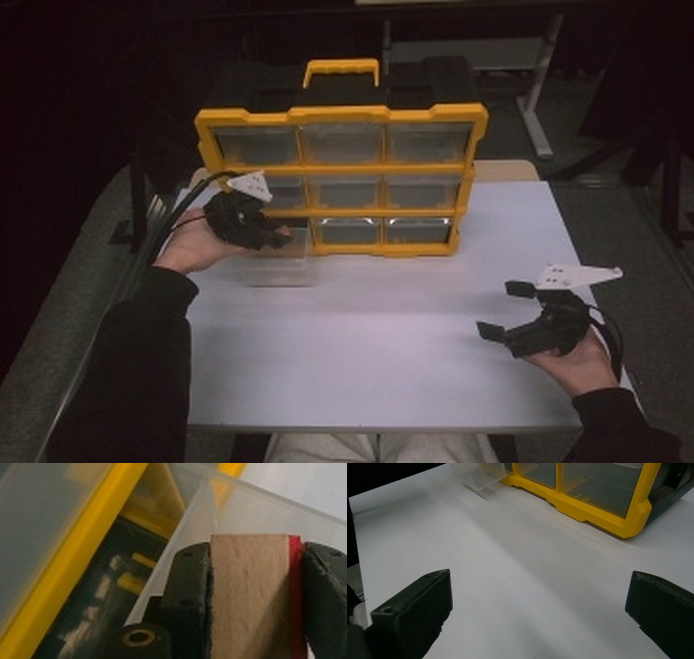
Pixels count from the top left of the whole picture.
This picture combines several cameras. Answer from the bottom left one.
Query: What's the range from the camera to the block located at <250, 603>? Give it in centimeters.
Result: 8.8 cm.
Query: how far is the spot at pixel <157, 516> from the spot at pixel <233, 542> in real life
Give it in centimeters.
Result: 13.2 cm.
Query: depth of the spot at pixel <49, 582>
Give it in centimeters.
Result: 12.1 cm.
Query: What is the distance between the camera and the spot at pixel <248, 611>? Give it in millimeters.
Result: 87 mm.
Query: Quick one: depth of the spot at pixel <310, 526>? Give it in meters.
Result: 0.130 m.
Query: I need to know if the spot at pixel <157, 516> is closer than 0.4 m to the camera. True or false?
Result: True.
